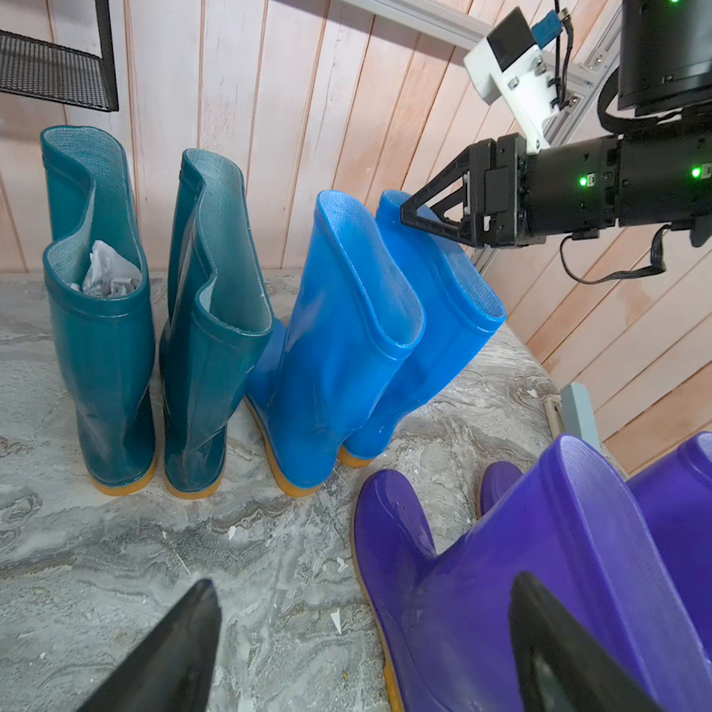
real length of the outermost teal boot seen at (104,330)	11.3in.
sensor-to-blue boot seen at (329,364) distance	12.5in.
